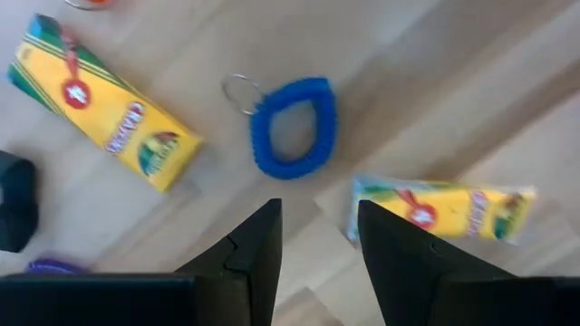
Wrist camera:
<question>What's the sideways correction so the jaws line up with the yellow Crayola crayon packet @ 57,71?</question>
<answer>For the yellow Crayola crayon packet @ 57,71: 127 mm left.</answer>
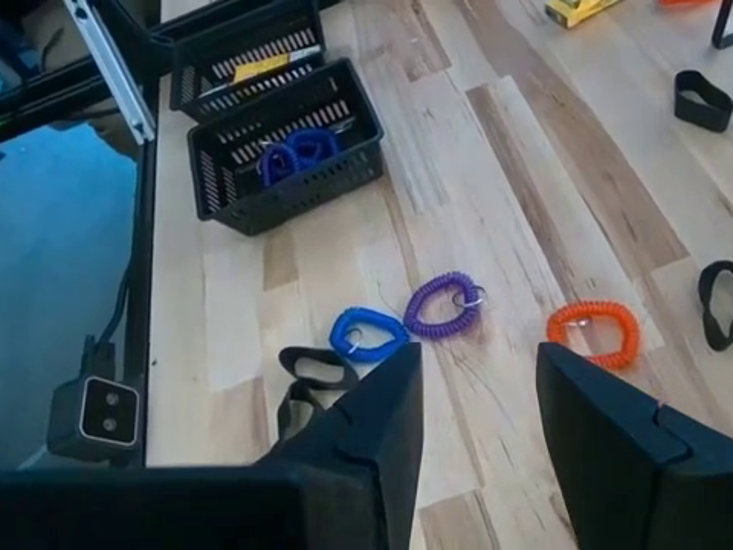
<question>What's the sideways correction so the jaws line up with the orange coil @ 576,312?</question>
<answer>For the orange coil @ 576,312: 77 mm right.</answer>
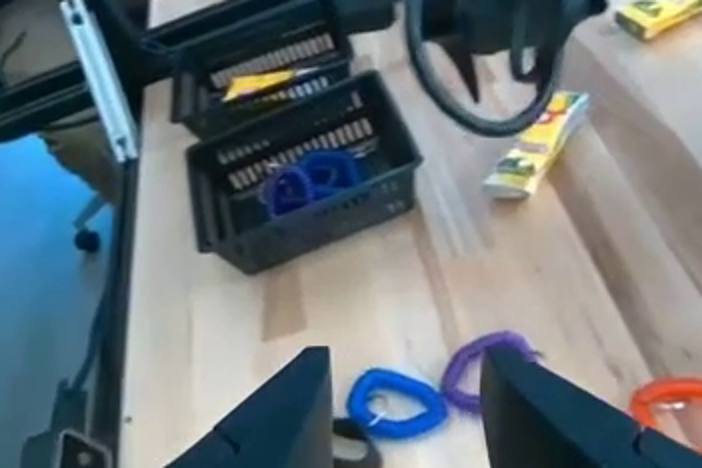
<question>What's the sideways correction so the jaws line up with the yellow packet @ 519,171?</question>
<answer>For the yellow packet @ 519,171: 93 mm right.</answer>
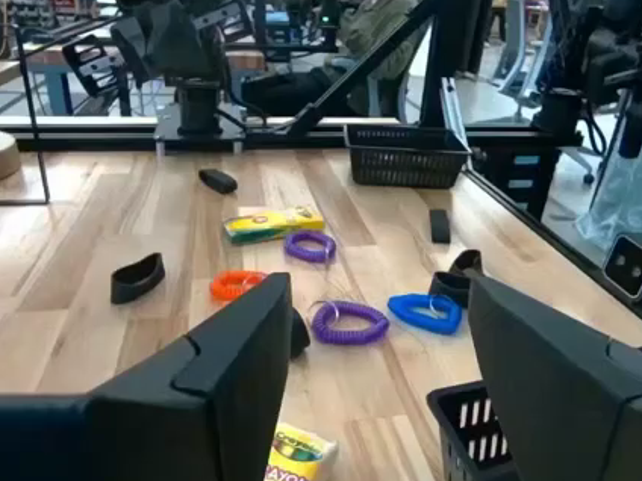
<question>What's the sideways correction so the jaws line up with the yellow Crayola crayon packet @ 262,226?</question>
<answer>For the yellow Crayola crayon packet @ 262,226: 85 mm left.</answer>
